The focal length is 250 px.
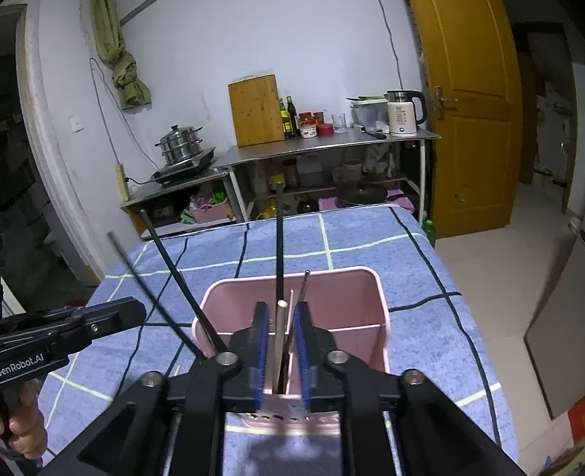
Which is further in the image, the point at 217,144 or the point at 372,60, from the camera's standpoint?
the point at 217,144

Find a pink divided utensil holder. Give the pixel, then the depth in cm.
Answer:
[337,295], 21.3 cm

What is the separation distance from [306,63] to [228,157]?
2.551 feet

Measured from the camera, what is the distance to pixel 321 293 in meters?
0.213

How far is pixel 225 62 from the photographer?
1250mm

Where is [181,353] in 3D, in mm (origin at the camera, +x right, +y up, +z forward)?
(-163, -170, 311)

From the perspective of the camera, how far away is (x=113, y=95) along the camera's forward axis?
3.694 ft

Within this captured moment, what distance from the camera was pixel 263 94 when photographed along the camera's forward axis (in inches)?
52.28

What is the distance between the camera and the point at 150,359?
302 millimetres

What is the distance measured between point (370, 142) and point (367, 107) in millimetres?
306

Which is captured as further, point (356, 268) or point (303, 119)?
point (303, 119)

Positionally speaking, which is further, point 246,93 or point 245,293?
point 246,93

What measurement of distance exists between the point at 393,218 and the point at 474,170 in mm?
1236

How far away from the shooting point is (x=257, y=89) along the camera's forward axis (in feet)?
4.329

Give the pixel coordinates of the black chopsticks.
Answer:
[180,276]

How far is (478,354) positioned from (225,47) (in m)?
1.792

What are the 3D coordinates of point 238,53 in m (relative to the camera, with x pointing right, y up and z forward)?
(-0.319, 1.176, 1.221)

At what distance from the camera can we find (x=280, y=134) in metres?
1.430

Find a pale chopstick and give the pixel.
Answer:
[281,328]

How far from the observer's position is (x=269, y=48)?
120.9 centimetres
